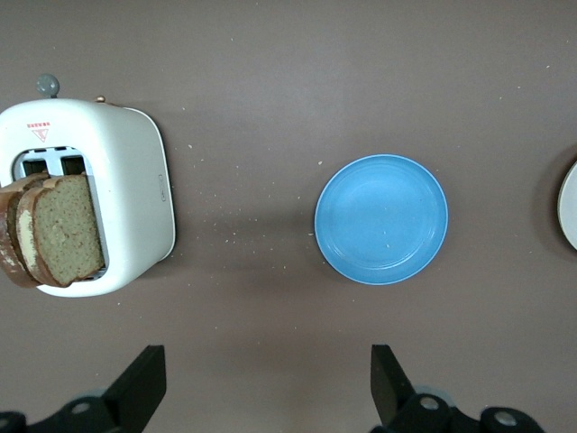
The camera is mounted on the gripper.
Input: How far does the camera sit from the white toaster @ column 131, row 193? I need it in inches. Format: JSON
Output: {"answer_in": 15.9}
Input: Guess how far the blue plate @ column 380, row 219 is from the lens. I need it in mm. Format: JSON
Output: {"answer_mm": 538}
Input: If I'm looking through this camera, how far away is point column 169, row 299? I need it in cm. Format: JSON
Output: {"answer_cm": 57.6}
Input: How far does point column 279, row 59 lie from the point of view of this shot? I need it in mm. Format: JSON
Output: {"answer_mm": 497}
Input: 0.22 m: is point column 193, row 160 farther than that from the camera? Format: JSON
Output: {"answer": true}
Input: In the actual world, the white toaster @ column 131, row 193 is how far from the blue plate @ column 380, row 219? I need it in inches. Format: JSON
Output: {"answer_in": 13.9}
